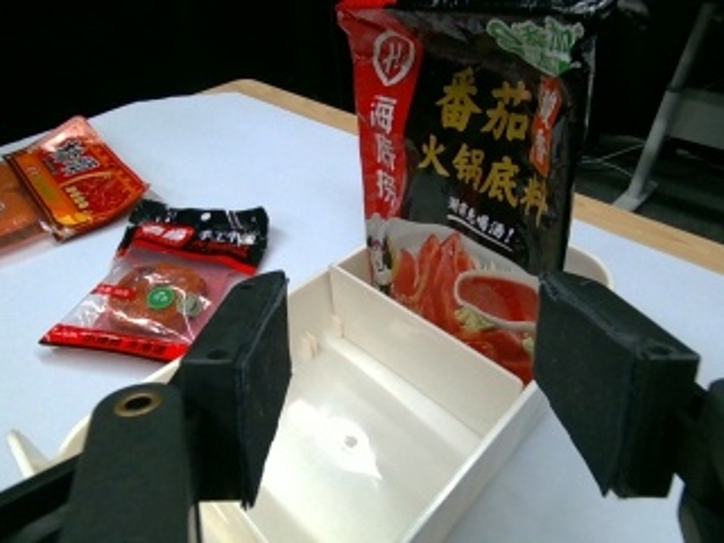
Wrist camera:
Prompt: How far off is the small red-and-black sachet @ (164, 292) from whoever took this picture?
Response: 32.2cm

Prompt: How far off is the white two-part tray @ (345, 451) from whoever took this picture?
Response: 25.4cm

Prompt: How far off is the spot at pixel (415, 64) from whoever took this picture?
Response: 22.2cm

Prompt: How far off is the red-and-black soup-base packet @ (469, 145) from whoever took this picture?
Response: 21.0cm

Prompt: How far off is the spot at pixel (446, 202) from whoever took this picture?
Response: 22.7cm

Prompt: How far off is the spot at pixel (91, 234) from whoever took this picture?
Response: 41.2cm

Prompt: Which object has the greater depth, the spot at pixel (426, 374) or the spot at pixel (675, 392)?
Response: the spot at pixel (426, 374)

